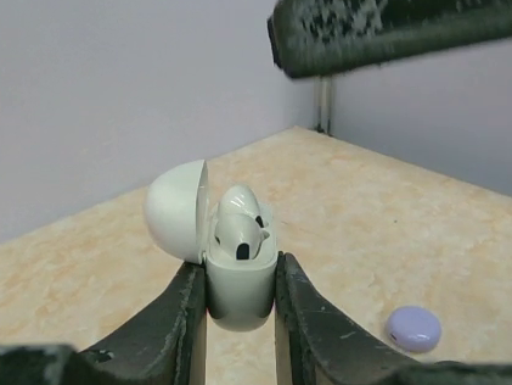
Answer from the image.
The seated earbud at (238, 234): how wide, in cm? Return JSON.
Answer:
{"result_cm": 1.3}
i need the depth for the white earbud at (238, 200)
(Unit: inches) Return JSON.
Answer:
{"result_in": 5.3}
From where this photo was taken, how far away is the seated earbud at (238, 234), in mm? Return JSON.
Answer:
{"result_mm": 128}
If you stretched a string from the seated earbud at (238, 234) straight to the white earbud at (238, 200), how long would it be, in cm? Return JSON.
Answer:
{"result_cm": 1.2}
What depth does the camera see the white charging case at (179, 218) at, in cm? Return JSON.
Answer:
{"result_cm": 12.6}
